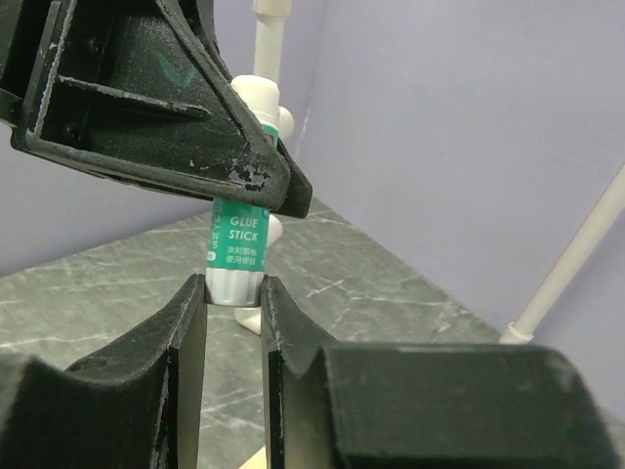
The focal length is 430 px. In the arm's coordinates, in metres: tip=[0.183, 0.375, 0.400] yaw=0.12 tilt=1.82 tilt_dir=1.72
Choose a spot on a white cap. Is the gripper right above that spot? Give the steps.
White cap: pixel (256, 88)
Where the gripper would land: (237, 285)
Error right in the image: about 0.001 m
Error up in the image: about 0.030 m
Image right, in the arm's axes = (cos(yaw), sin(yaw)) = (cos(0.12), sin(0.12)) = (0.993, 0.120)
Image up, in the arm's axes = (-sin(yaw), cos(yaw)) = (-0.120, 0.993)
Move = error right * image right + error up * image up = 0.001 * (0.993, 0.120) + 0.030 * (-0.120, 0.993) = (-0.003, 0.030) m
Goal = tip + move = (0.183, 0.375) + (-0.003, 0.030) = (0.180, 0.405) m
Distance to move = sqrt((-0.003)^2 + 0.030^2) = 0.030 m
Lined up (within 0.02 m)? 0.030 >= 0.02, so no
